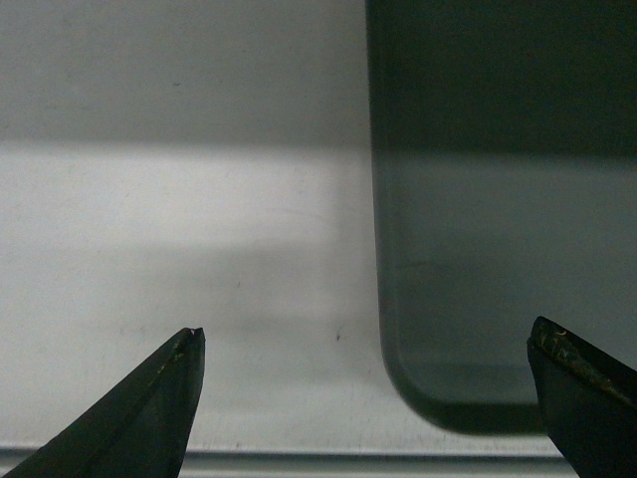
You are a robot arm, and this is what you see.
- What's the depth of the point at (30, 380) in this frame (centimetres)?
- 15.4 cm
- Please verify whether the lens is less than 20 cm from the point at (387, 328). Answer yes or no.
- yes
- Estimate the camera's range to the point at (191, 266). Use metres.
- 0.168 m
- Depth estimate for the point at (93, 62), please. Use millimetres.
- 201 mm
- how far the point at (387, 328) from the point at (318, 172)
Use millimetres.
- 76 mm
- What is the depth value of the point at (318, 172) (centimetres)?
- 18.4 cm
